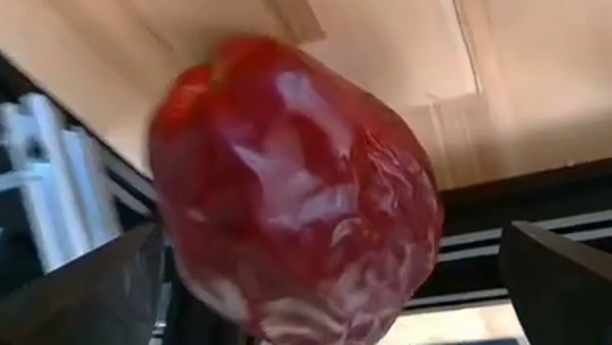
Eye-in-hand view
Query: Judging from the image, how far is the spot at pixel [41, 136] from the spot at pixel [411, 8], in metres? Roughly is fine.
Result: 0.13 metres
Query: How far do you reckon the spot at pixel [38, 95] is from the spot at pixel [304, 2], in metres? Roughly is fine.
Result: 0.10 metres
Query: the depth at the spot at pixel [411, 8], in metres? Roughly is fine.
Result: 0.14 metres
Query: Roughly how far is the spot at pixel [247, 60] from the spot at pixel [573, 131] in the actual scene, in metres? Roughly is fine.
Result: 0.12 metres
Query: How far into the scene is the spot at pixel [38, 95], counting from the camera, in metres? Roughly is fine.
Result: 0.17 metres
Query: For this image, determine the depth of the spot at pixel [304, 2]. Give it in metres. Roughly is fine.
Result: 0.14 metres
